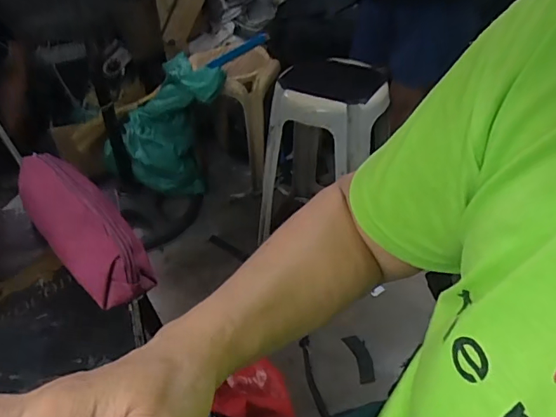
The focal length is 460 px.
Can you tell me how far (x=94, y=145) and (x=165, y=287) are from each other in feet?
2.095

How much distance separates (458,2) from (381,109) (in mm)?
359

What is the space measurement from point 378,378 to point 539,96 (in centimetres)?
109.7

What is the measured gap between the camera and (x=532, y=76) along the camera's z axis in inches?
7.81

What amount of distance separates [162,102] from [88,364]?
115.8 centimetres

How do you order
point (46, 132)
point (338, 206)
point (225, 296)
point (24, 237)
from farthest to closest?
point (46, 132)
point (24, 237)
point (338, 206)
point (225, 296)

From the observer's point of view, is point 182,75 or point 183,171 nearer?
point 182,75

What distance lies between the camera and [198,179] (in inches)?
66.76

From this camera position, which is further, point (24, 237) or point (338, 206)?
point (24, 237)

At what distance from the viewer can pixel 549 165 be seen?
192 millimetres

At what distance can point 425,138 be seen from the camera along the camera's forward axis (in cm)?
27.4

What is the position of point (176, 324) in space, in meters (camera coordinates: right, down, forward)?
(-0.058, 0.066, 0.265)

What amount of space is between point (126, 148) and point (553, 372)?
1646mm

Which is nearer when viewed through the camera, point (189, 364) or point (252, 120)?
point (189, 364)

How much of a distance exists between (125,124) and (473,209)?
5.199 ft

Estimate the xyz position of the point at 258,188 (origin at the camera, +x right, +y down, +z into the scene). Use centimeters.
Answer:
(-7.5, -7.3, 171.6)

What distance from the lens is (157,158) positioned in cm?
156.7

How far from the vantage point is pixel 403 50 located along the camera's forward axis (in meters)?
1.220

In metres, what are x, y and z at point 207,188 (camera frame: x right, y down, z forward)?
(-0.252, -0.073, 1.657)

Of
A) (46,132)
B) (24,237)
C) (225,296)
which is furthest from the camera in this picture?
(46,132)

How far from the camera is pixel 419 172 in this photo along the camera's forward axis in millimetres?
279

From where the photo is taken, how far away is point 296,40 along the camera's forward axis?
4.827 ft

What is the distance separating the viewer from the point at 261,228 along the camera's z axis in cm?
133.7
